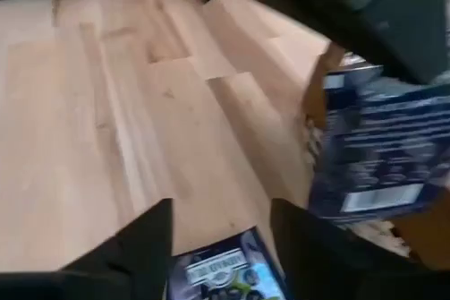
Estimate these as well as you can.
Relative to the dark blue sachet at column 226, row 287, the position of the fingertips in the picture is higher.
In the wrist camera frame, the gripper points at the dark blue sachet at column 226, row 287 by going down.
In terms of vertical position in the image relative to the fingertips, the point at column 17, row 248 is further down.
